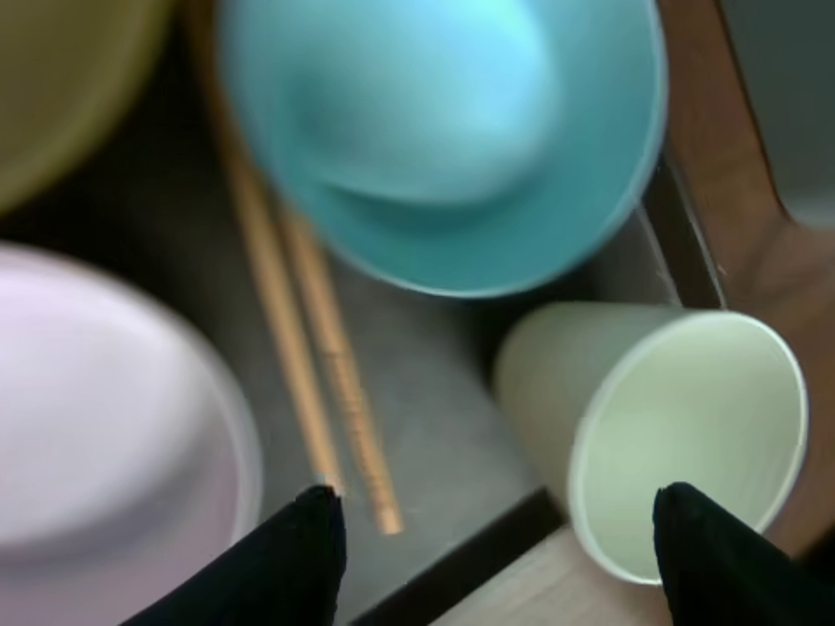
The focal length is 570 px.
Quick one: lateral offset from the jaws to the pale green cup at (686, 437), in centimetres? Roughly is fine. Digits only. Use signs: + is left.
Answer:
-6
In gripper-forward terms, how far away is the pale green cup at (686, 437) from the tips, in centimetres? Roughly is fine. Digits only.
Answer:
8
